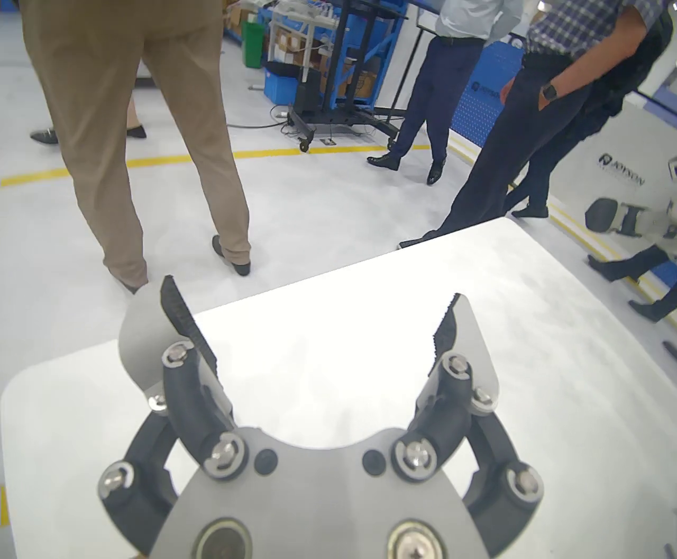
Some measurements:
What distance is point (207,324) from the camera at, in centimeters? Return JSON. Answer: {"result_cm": 29.3}
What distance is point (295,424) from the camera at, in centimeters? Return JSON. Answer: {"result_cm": 25.1}
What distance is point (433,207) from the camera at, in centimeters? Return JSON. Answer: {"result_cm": 192.3}
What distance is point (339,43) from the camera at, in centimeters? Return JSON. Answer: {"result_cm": 181.9}
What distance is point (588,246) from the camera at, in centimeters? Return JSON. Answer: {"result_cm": 216.7}
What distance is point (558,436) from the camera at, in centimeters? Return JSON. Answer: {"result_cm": 32.5}
